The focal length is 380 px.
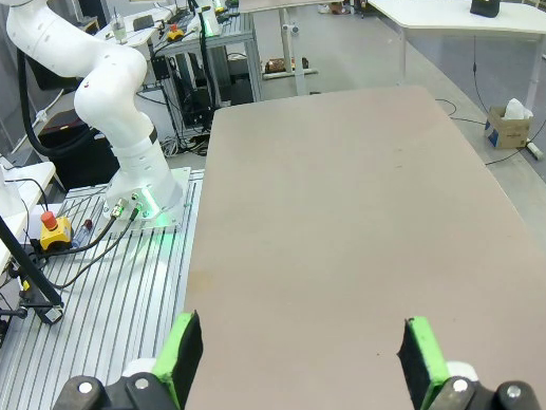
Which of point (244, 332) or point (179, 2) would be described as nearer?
point (244, 332)

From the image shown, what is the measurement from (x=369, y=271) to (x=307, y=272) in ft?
0.310

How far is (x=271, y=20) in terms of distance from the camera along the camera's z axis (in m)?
4.641

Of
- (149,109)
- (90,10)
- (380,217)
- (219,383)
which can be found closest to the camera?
(219,383)

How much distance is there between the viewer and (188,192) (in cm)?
98.7

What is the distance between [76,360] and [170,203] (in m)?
0.450

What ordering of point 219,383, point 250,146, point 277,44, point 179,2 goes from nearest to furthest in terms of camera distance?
point 219,383, point 250,146, point 179,2, point 277,44

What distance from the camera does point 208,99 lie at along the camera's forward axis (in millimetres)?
2692

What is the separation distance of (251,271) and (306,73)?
10.067ft

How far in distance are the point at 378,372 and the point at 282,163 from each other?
1.576ft

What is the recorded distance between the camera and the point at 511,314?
45.3cm

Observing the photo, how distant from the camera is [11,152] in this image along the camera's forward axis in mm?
3382

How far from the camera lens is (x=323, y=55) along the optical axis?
3641 mm

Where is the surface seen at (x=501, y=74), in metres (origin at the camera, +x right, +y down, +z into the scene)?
(2.124, -1.213, 2.922)

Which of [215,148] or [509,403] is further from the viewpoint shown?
[215,148]

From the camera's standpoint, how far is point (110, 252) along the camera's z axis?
862mm

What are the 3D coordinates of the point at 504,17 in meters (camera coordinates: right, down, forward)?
(1.207, -0.977, 1.536)

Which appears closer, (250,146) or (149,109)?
(250,146)

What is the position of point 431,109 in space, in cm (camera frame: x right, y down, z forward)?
(40.4, -24.4, 88.6)

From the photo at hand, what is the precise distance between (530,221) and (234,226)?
5.489 ft

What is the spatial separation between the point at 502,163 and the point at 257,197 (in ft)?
6.191

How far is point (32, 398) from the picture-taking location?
579 millimetres

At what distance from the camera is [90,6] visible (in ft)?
15.601
